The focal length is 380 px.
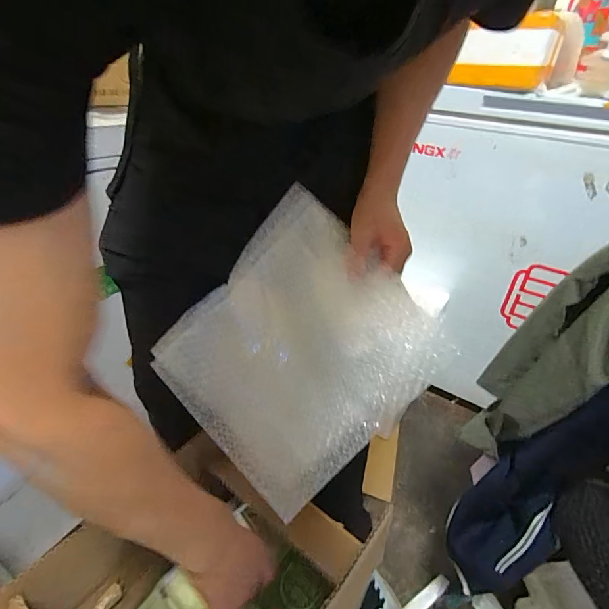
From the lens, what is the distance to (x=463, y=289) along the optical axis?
0.974 meters

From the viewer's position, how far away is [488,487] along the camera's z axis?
22.75 inches

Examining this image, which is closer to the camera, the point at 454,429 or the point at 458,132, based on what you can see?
the point at 458,132

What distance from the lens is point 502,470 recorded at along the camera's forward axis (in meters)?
0.560

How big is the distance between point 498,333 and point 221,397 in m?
0.775

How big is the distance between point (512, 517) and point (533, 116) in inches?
29.31

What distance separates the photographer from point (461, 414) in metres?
1.130

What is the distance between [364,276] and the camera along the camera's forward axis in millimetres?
418

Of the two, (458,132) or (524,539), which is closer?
(524,539)

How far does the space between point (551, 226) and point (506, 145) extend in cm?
20.3

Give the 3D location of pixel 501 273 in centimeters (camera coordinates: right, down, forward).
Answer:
(47.8, -7.6, 92.8)

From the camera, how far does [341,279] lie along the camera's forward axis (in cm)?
43.8

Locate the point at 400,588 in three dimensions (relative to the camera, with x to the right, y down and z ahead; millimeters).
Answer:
(189, 563, 786)

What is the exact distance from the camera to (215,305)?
481mm

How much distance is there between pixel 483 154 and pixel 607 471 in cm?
66.6

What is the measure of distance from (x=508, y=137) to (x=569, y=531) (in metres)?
0.732

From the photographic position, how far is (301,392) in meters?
0.469

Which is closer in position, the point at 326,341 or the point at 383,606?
the point at 326,341

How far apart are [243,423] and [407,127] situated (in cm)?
39.6

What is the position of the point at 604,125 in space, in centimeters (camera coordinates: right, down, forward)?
(57.4, -34.5, 72.1)

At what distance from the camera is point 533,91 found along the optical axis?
755 millimetres

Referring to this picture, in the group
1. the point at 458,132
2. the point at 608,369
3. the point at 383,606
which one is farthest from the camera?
the point at 458,132

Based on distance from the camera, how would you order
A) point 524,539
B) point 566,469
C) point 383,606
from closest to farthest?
1. point 566,469
2. point 524,539
3. point 383,606
